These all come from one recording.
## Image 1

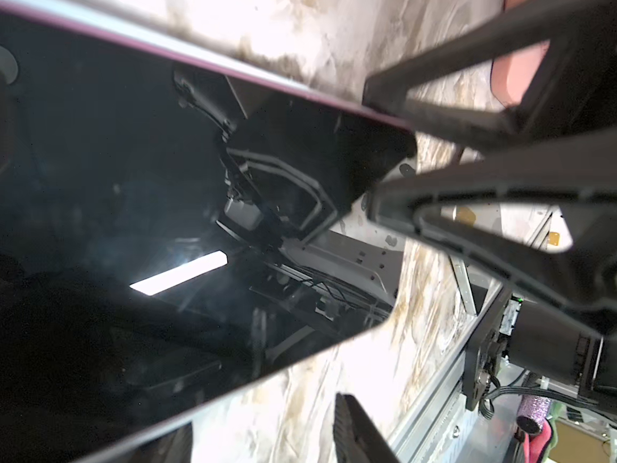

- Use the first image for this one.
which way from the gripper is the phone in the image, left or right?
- left
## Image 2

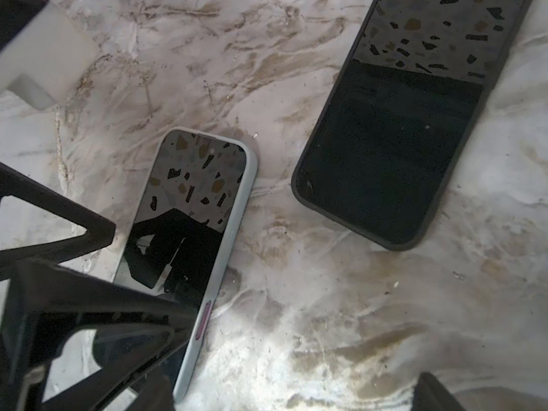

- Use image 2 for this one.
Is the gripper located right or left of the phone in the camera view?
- left
